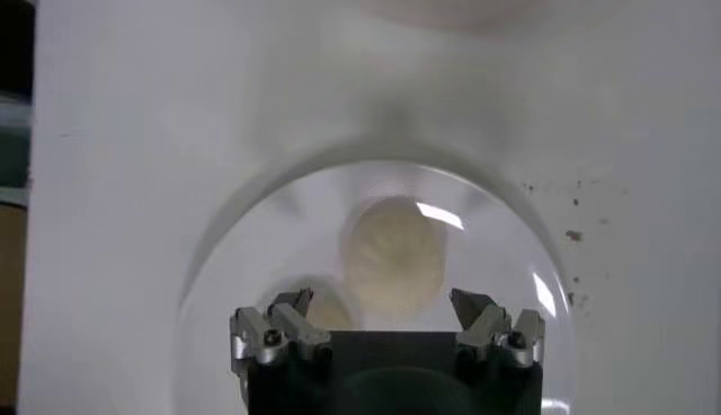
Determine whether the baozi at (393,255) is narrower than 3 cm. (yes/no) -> No
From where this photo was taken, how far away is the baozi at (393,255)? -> 297 mm
